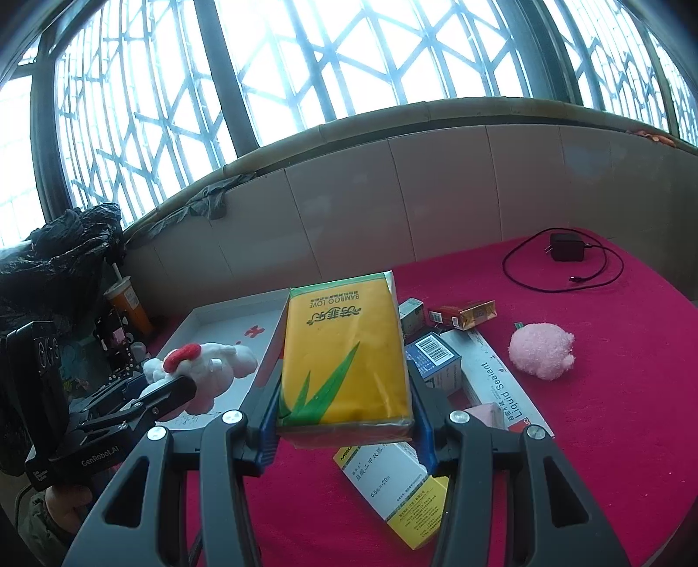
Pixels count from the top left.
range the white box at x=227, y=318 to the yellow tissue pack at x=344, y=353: 20 inches
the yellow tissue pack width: 2 inches
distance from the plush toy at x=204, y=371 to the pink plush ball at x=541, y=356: 12 inches
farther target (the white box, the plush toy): the white box
